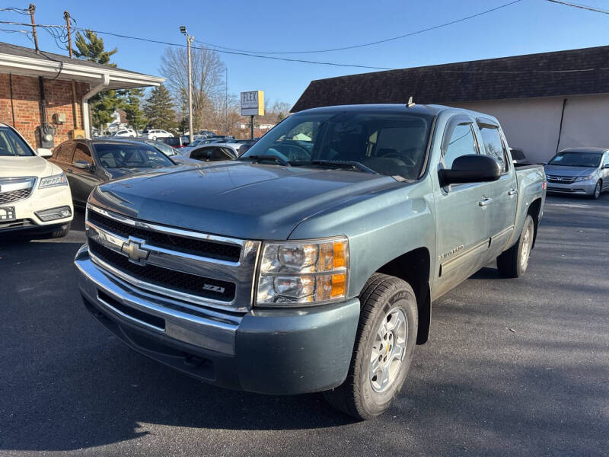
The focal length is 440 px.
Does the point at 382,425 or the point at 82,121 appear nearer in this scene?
the point at 382,425

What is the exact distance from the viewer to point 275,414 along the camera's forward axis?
263cm

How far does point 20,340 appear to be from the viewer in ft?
11.4

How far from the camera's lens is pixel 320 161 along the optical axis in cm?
330

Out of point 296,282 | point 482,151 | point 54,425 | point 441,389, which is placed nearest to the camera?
point 296,282

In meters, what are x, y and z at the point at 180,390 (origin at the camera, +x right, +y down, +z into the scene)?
(-0.80, 1.05, 2.86)

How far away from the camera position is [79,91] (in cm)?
1412

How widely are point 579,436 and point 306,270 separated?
6.21ft

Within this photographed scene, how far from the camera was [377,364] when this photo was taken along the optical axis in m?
2.54

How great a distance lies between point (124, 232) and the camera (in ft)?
8.23

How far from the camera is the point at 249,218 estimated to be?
2.03m

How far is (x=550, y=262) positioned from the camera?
6289 millimetres

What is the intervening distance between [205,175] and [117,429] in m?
1.56

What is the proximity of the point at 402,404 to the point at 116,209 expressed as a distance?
210cm

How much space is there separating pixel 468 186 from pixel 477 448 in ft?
5.97

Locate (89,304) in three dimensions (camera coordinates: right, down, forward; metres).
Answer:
(-1.39, 0.49, 2.86)

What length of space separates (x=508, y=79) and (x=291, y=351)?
24.8m

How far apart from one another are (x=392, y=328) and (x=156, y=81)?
46.7 ft

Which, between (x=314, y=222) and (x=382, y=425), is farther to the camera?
(x=382, y=425)

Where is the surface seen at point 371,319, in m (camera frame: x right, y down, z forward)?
(0.34, 0.46, 2.25)

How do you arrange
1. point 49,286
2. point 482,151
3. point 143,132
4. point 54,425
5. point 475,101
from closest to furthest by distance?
point 54,425 → point 482,151 → point 49,286 → point 475,101 → point 143,132

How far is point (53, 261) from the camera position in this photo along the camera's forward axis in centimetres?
559

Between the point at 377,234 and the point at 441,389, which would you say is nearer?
the point at 377,234
